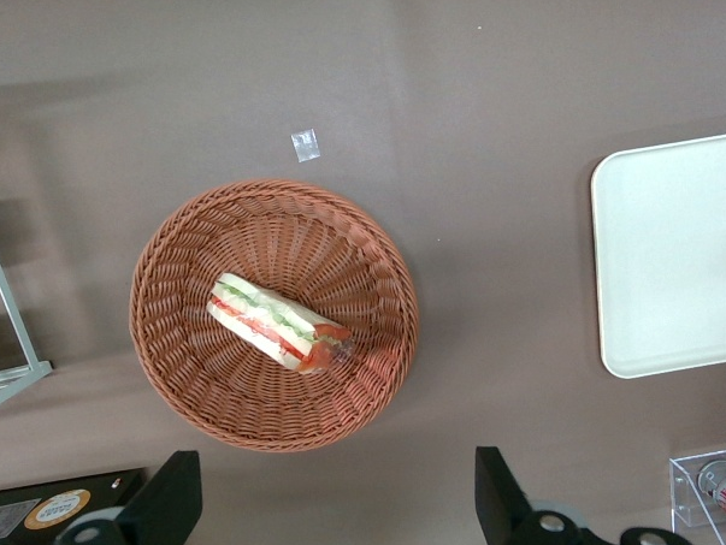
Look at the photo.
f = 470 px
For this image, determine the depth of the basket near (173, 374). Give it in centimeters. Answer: Approximately 50.2 cm.
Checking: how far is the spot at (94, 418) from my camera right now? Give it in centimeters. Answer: 55.5 cm.
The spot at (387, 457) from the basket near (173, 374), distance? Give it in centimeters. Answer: 27.0 cm or so.
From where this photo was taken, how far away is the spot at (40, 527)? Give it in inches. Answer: It's roughly 18.7 in from the lens.
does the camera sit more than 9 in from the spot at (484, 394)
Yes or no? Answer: yes
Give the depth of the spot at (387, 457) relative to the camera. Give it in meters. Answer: I'd estimate 0.568 m.
